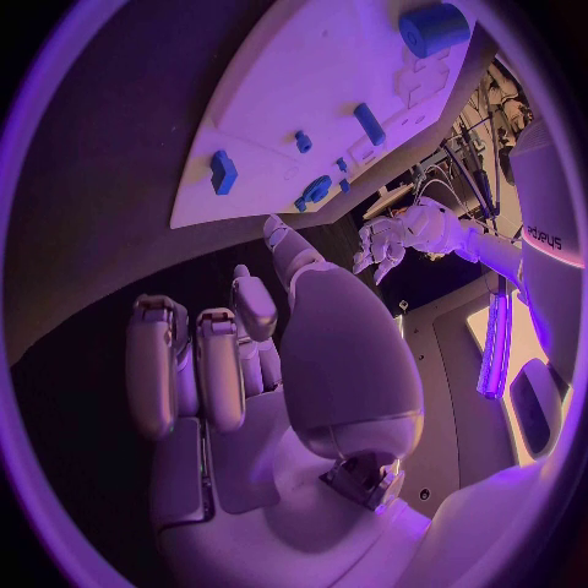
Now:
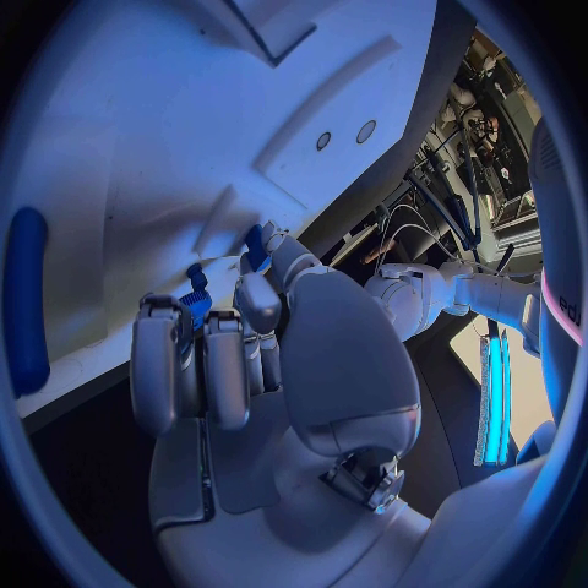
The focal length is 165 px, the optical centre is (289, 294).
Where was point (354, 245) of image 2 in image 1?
[389, 201]
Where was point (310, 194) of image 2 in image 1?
[390, 142]
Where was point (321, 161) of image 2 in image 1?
[400, 129]
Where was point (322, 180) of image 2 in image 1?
[396, 137]
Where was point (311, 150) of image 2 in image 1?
[399, 125]
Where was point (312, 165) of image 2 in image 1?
[397, 130]
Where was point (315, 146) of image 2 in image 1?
[401, 124]
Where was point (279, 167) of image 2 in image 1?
[389, 128]
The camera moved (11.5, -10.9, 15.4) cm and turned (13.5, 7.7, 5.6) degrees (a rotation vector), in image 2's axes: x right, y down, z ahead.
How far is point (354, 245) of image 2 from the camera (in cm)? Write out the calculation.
In image 1: (389, 201)
Lens distortion: too large to triangulate
Estimated depth ≈ 150.2 cm
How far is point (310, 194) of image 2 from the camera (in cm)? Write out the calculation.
In image 1: (390, 142)
Lens distortion: too large to triangulate
Estimated depth ≈ 14.6 cm
